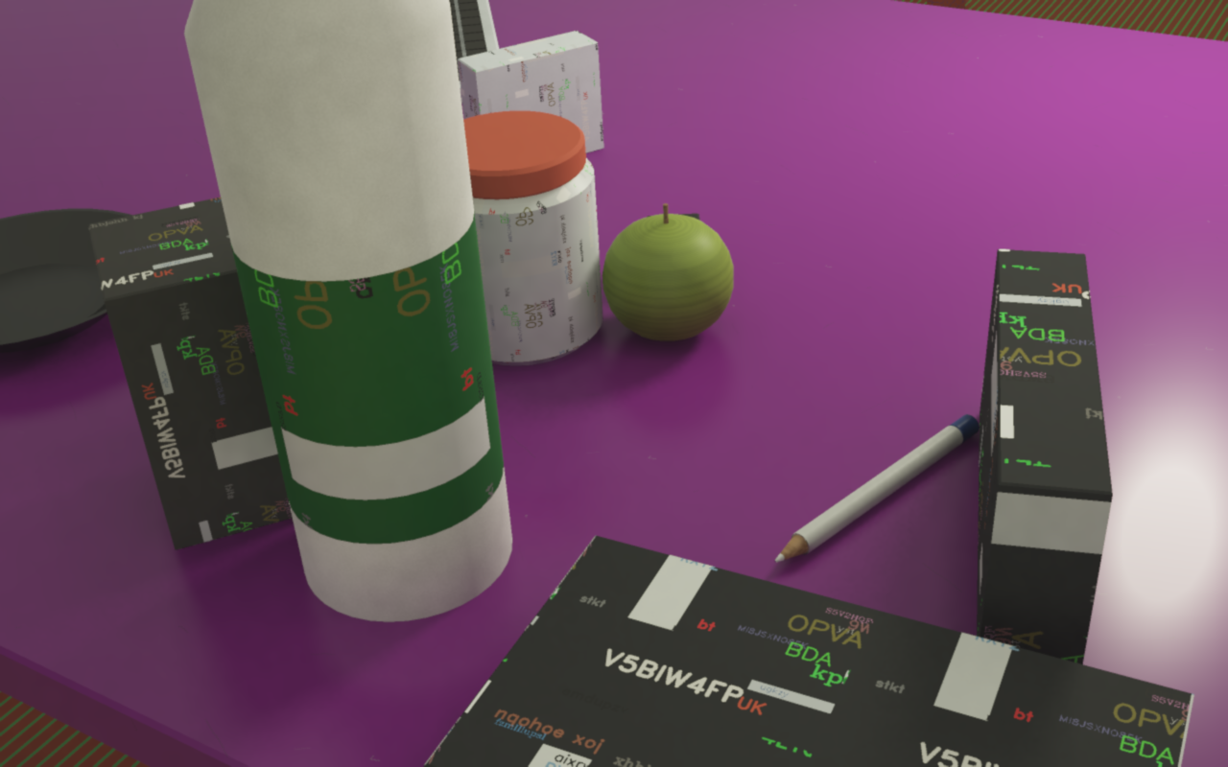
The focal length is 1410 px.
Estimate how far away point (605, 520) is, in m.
0.610
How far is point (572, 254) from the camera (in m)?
0.692
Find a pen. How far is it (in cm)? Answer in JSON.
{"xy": [879, 488], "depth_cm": 60.5}
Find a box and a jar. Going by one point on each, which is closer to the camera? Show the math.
Box: pixel (191, 369), depth ~ 56.8 cm
Jar: pixel (534, 234), depth ~ 67.4 cm
Compare the depths: 56.8 < 67.4
Answer: box
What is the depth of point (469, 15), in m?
1.136
